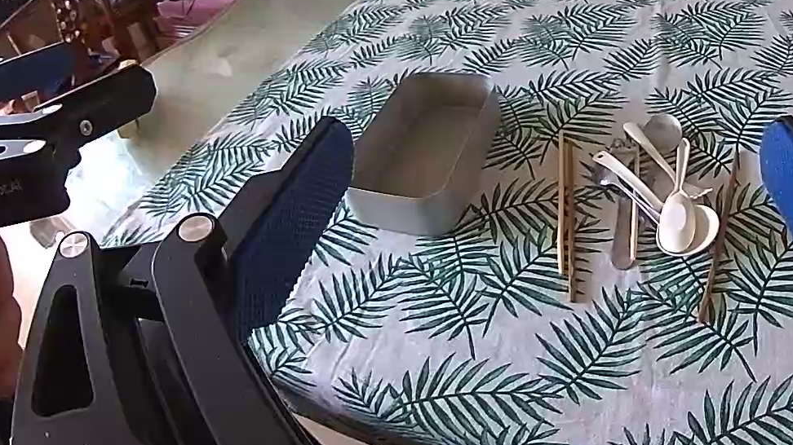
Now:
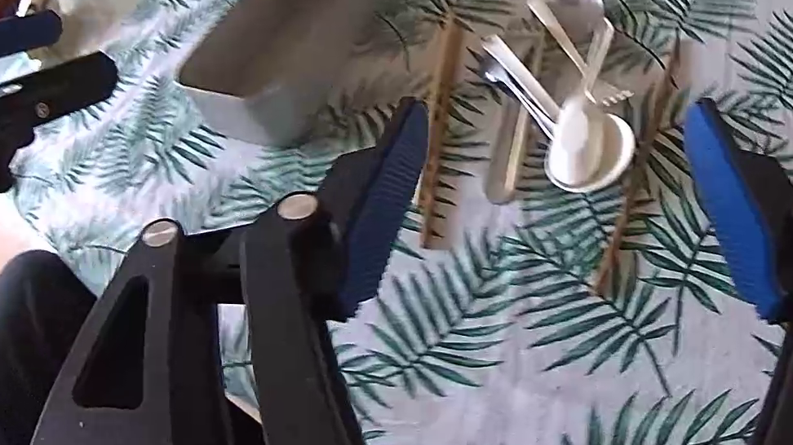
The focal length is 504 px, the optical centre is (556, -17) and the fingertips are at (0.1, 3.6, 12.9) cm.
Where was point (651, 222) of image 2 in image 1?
[731, 274]
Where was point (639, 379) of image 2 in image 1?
[734, 372]
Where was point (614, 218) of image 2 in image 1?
[706, 273]
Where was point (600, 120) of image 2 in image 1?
[692, 209]
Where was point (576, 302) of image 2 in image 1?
[686, 328]
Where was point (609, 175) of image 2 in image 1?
[701, 245]
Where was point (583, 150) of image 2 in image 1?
[683, 229]
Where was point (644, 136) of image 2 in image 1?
[721, 219]
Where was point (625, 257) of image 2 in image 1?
[716, 297]
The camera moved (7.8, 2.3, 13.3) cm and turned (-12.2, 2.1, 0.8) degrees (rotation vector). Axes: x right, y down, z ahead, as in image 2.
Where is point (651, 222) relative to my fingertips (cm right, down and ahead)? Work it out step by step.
Match in image 1: (731, 274)
Lens distortion: too large to triangulate
Depth ≈ 25.7 cm
Right of the camera ≈ 5.3 cm
Down from the camera ≈ 13.4 cm
From the fingertips = (right, down, depth) − fingertips = (5.3, 13.4, 25.7) − (0.1, 3.6, 12.9) = (5.2, 9.8, 12.8) cm
If I closed now, would that point be between the fingertips? no
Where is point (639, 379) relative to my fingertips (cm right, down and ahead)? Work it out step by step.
Match in image 1: (734, 372)
Lens distortion: too large to triangulate
Depth ≈ 18.2 cm
Right of the camera ≈ 3.9 cm
Down from the camera ≈ 18.8 cm
From the fingertips = (right, down, depth) − fingertips = (3.9, 18.8, 18.2) − (0.1, 3.6, 12.9) = (3.8, 15.2, 5.3) cm
If I closed now, would that point be between the fingertips? no
